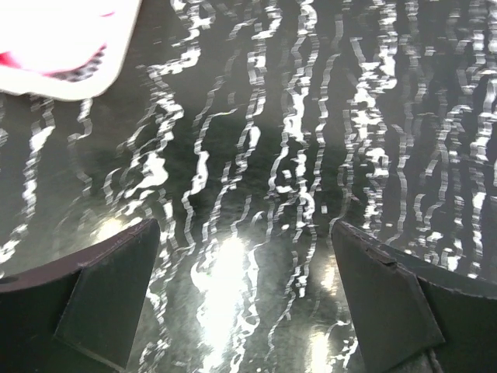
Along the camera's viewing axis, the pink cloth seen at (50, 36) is 33.2 centimeters out.
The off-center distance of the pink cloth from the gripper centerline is 22.0 centimeters left.
